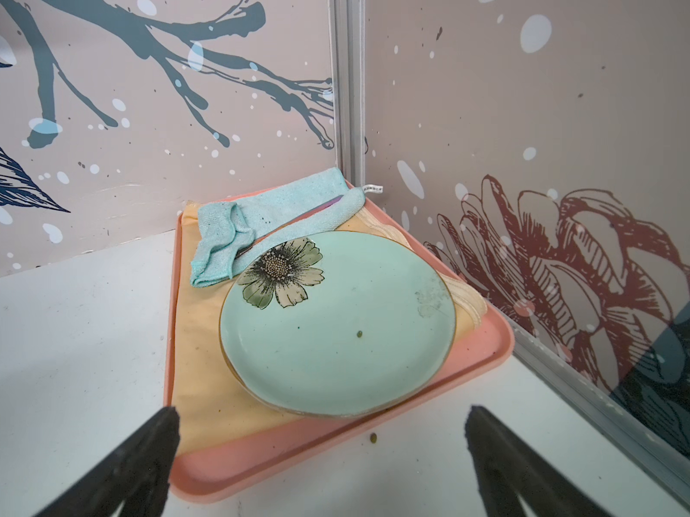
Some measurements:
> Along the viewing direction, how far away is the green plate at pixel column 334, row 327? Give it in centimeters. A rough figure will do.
about 25 centimeters
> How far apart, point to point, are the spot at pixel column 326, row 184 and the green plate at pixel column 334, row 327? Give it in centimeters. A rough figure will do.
about 26 centimeters
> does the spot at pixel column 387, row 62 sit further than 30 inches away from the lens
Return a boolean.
false
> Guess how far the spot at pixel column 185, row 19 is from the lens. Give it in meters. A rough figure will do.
about 0.34 meters
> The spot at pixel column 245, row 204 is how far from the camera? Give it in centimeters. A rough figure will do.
about 40 centimeters
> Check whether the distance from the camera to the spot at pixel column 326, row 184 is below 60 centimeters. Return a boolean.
true
